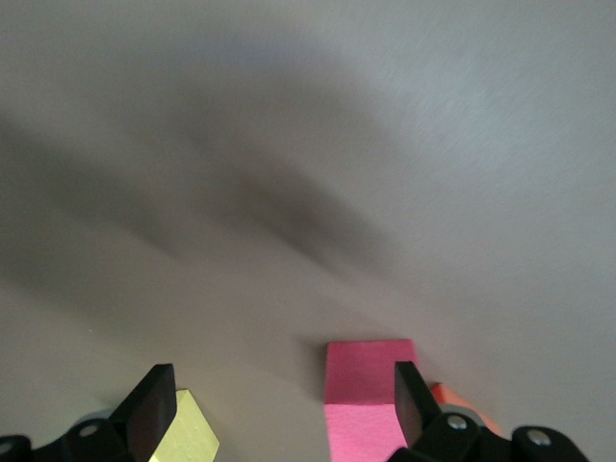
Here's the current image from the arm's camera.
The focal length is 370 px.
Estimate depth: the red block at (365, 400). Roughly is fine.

0.22 m.

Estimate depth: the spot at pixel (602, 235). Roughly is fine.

0.22 m.

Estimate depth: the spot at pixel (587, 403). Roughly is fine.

0.26 m.

